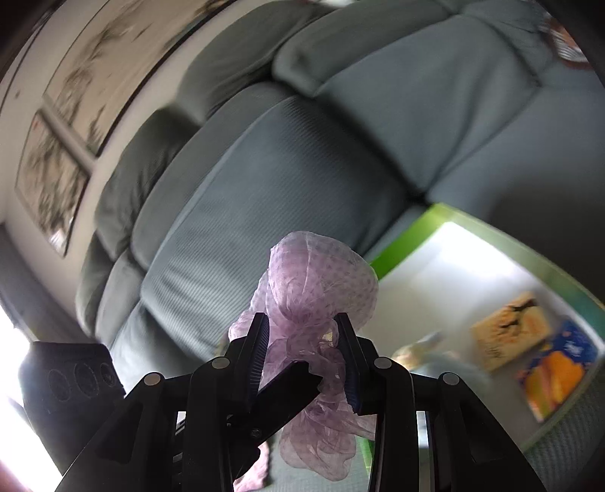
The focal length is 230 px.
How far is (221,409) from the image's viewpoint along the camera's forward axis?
55 mm

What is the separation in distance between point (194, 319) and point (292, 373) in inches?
19.99

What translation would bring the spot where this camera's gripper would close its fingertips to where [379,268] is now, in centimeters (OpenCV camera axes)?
(10.0, -2.4, 15.8)

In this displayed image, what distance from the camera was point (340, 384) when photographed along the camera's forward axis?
9.3 centimetres

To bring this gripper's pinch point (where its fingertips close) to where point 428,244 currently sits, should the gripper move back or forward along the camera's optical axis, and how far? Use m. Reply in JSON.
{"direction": "forward", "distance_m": 0.142}

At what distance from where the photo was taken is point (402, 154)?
1.336ft

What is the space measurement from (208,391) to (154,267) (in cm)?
57.8

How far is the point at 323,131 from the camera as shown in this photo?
1.282ft

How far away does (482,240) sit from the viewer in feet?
0.659

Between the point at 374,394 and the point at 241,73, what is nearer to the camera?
the point at 374,394

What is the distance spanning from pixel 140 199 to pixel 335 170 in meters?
0.625

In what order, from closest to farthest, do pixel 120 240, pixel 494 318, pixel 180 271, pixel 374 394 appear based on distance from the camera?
pixel 374 394 → pixel 494 318 → pixel 180 271 → pixel 120 240

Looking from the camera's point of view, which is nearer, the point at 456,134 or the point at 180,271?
the point at 456,134

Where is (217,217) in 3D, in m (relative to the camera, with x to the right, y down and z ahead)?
(-0.166, -0.082, 0.443)

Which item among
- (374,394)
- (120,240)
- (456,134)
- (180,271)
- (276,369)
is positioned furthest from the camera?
(120,240)

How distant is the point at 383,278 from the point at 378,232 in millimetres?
159

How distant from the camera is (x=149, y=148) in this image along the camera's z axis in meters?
0.576

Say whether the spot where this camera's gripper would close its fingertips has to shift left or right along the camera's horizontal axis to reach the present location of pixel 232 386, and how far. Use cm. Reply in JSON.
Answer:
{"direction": "left", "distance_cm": 2.4}

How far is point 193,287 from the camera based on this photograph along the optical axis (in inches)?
19.28

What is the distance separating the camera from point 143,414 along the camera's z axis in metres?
0.047

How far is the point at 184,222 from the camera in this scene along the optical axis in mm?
475

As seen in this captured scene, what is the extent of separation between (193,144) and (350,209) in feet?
1.564

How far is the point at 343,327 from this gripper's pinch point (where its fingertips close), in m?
0.031

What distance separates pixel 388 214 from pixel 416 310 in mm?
231

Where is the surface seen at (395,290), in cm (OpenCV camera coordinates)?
(12.2, 4.1, 28.1)

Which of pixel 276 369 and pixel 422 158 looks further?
pixel 422 158

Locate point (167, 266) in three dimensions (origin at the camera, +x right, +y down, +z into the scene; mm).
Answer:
(-320, 19, 498)
